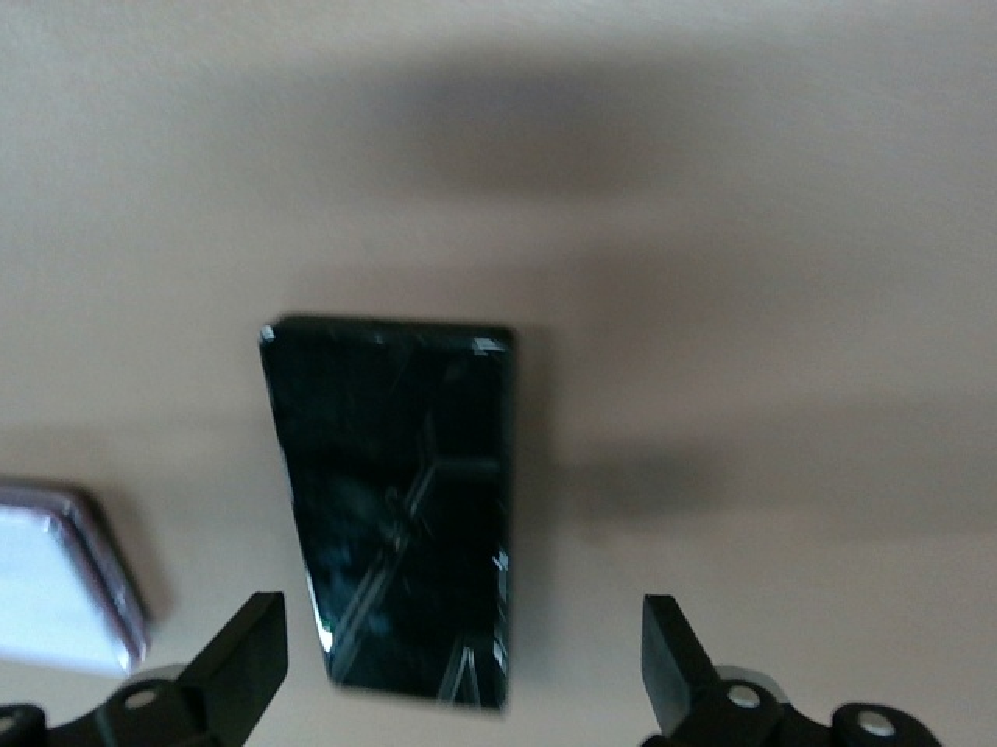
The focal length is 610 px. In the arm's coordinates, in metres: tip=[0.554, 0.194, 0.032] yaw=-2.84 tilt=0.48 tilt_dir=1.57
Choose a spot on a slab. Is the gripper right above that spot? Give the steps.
Slab: pixel (398, 514)
Where the gripper would land: (481, 538)
Gap right in the picture ≈ -0.026 m
Gap up in the picture ≈ 0.006 m
Picture right, in the arm's axes = (cos(yaw), sin(yaw)) = (cos(-2.84), sin(-2.84)) = (-0.955, -0.297)
Picture up, in the arm's axes = (-sin(yaw), cos(yaw)) = (0.297, -0.955)
Move = gap right × picture right + gap up × picture up = -0.026 × (-0.955, -0.297) + 0.006 × (0.297, -0.955) = (0.027, 0.002) m
Goal = tip + move = (0.554, 0.194) + (0.027, 0.002) = (0.581, 0.196) m
Length of the move = √(0.027² + 0.002²) = 0.027 m
Lined up (within 0.02 m)? 0.027 ≥ 0.02, so no
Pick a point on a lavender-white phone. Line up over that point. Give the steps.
Lavender-white phone: pixel (55, 568)
Where the gripper would land: (481, 538)
Gap right in the picture ≈ -0.155 m
Gap up in the picture ≈ -0.028 m
Picture right, in the arm's axes = (cos(yaw), sin(yaw)) = (cos(-2.84), sin(-2.84)) = (-0.955, -0.297)
Picture up, in the arm's axes = (-sin(yaw), cos(yaw)) = (0.297, -0.955)
Move = gap right × picture right + gap up × picture up = -0.155 × (-0.955, -0.297) + (-0.028) × (0.297, -0.955) = (0.140, 0.073) m
Goal = tip + move = (0.554, 0.194) + (0.140, 0.073) = (0.694, 0.267) m
Length of the move = √(0.140² + 0.073²) = 0.158 m
Lined up before moving (within 0.02 m)? 0.158 ≥ 0.02, so no
